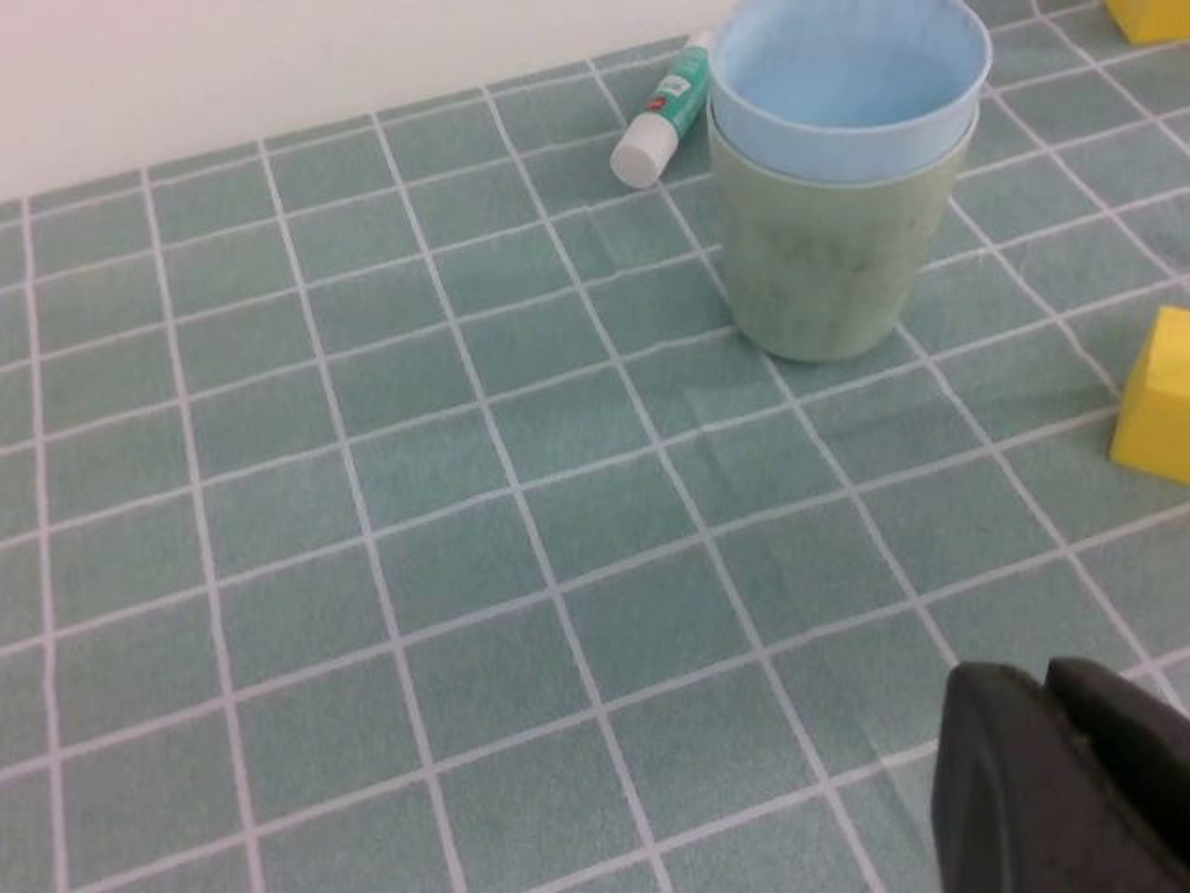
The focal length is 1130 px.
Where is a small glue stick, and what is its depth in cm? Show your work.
Pixel: (655, 134)
Opposite edges: (651, 96), (691, 123)
Apparent span = √((691 − 651)² + (123 − 96)²) = 48 px
Physical span ≈ 1.9 cm
Depth = focal length × physical span ÷ apparent span = 1130 × 1.9 ÷ 48 = 44.7 cm
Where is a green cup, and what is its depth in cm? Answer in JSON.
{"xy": [824, 259], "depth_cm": 33.7}
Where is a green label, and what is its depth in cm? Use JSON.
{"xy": [679, 97], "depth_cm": 46.2}
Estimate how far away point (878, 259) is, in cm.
33.9
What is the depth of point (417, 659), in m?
0.33
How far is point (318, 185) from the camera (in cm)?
46.9
